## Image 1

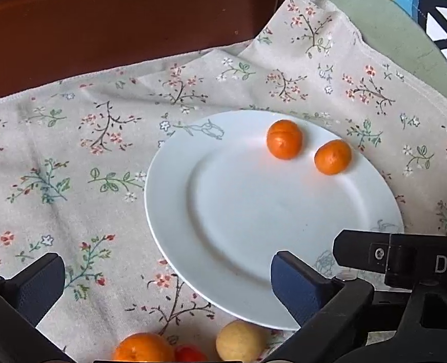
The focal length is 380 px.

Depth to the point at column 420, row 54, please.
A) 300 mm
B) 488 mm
A)
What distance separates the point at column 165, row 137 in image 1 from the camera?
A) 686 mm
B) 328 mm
B)
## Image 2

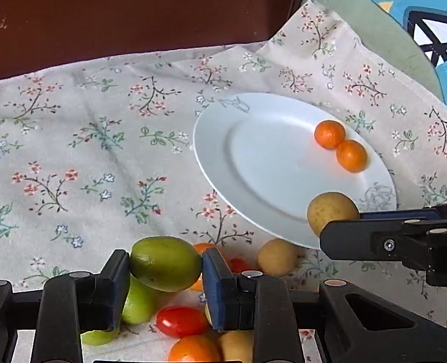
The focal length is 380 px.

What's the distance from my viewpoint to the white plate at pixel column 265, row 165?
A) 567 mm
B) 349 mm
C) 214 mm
B)
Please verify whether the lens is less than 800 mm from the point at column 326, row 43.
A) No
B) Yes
B)
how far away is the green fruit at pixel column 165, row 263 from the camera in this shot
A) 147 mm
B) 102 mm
A)
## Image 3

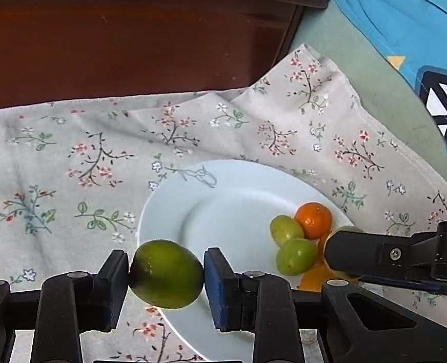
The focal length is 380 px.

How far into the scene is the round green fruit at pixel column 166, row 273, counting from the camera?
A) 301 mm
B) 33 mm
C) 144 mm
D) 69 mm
C)
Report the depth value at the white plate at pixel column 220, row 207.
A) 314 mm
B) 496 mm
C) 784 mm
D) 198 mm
A)
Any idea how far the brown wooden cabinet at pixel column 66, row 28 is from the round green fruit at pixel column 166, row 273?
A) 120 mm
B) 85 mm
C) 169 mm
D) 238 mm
D)
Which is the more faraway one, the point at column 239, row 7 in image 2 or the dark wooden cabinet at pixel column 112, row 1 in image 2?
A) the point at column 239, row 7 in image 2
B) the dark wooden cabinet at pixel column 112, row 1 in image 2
A)
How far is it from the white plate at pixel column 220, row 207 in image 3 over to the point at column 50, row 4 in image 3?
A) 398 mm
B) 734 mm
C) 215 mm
C)
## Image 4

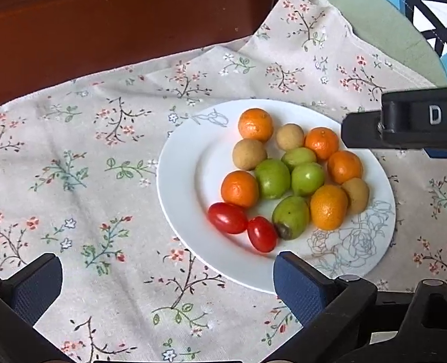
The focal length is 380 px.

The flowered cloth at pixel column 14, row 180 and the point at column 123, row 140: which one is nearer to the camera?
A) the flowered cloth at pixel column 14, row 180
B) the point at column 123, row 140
A)
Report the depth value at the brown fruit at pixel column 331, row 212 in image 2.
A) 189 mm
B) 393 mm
A)
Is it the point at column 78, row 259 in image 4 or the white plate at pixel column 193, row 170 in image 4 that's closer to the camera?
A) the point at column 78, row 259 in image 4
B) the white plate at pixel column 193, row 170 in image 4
A)
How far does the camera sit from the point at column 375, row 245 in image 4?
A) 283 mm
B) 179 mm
A)
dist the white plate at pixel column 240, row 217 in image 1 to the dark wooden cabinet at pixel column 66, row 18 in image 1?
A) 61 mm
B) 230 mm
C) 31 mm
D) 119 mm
B)
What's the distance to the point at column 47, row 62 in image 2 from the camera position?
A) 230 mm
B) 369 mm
B)
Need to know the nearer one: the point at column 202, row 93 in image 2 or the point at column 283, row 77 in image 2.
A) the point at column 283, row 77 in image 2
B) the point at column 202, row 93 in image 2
B)
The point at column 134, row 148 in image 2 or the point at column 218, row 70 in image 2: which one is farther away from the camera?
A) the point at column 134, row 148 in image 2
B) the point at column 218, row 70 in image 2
B)
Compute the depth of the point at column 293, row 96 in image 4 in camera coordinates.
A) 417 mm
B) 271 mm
A)
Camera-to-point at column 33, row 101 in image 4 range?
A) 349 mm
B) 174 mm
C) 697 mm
A)
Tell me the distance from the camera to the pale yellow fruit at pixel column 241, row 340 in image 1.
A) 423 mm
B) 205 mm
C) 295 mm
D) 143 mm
B)
